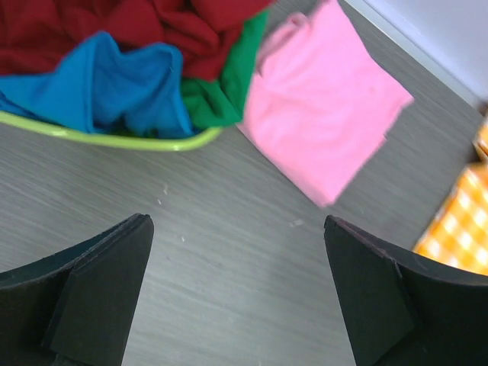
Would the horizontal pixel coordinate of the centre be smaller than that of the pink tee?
yes

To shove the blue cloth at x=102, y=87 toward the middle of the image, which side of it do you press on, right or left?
left

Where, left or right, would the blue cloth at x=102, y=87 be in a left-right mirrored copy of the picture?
right

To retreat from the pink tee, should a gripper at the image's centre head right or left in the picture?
left

